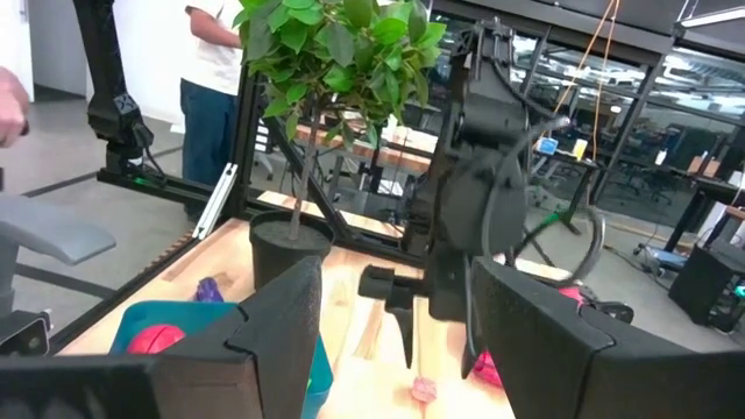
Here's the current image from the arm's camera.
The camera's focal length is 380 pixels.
Compute the lateral displacement of the black pot located at (x=291, y=251) from the center of the fingertips.

4.3 inches to the left, roughly.

For this image, determine the depth of the black pot located at (x=291, y=251).

Approximately 19.0 inches.

